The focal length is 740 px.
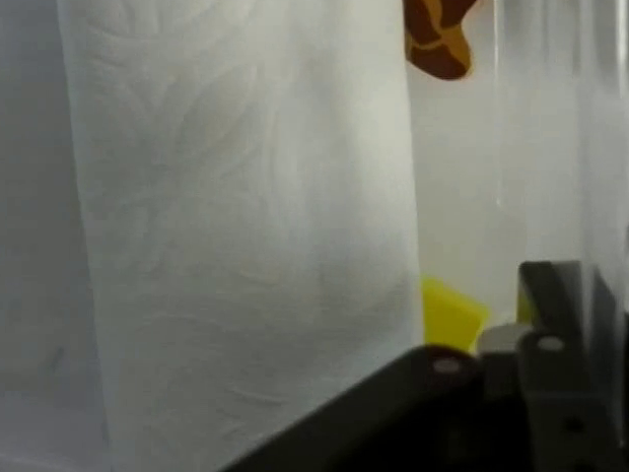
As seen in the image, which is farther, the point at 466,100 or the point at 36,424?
the point at 36,424

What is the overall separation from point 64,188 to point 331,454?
0.245m

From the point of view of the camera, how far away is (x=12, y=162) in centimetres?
32.0

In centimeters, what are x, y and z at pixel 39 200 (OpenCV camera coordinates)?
(-10.9, -1.4, 32.0)

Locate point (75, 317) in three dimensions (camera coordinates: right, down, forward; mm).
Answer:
(-96, 33, 326)

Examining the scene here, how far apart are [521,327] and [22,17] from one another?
24.7 centimetres

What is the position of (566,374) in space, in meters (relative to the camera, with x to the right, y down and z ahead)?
(0.039, 0.022, 0.113)

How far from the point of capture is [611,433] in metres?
0.092

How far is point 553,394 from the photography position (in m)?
0.103

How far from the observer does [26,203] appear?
12.65 inches

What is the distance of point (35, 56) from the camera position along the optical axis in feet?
1.017

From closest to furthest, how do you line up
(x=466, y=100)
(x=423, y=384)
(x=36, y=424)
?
(x=423, y=384)
(x=466, y=100)
(x=36, y=424)

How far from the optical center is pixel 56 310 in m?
0.326

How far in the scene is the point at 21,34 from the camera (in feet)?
1.015

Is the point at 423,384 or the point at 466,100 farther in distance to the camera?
the point at 466,100

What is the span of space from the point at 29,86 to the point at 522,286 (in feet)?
0.757

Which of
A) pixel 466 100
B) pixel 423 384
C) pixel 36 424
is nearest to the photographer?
pixel 423 384

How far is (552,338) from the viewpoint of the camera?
0.126 metres

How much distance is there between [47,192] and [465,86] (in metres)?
0.173

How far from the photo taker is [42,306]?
32.7cm
